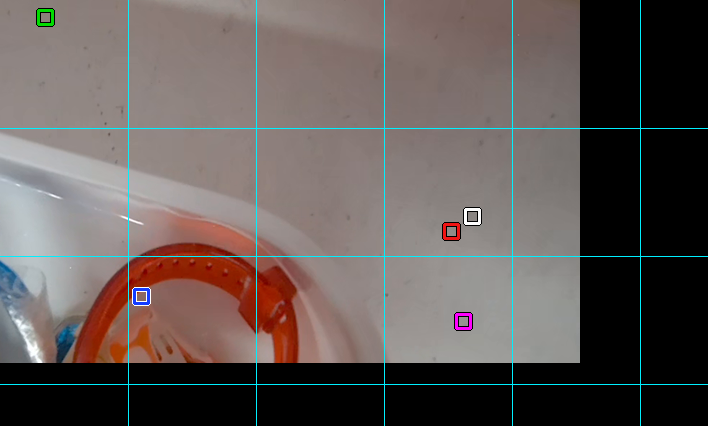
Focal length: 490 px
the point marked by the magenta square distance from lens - 18.9 cm
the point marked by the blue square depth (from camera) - 16.7 cm
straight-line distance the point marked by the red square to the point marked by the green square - 15.8 cm
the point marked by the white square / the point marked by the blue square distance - 11.3 cm
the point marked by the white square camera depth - 18.9 cm
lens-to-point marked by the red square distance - 18.8 cm
